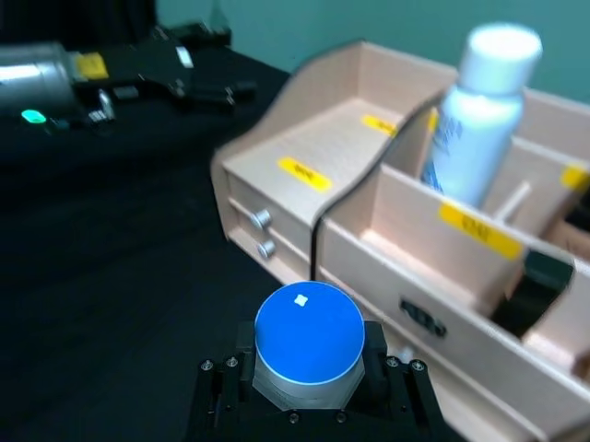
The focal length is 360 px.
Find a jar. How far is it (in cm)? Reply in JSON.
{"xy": [308, 333], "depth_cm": 15.0}
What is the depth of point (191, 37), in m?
0.345
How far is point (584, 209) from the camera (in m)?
0.193
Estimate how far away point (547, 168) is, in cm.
22.8
